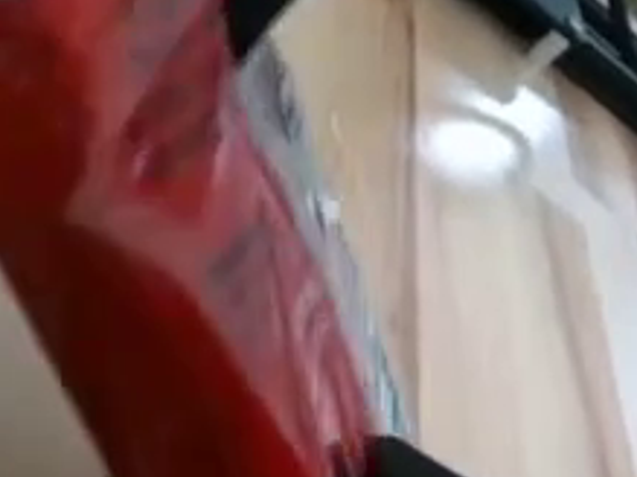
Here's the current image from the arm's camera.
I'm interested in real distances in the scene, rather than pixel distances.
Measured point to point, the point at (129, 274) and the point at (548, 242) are 0.32 metres apart.
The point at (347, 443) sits 0.09 metres from the camera.
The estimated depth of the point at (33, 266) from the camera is 0.06 metres.
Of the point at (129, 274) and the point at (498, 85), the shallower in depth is the point at (129, 274).
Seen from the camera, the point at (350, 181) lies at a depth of 0.29 metres.
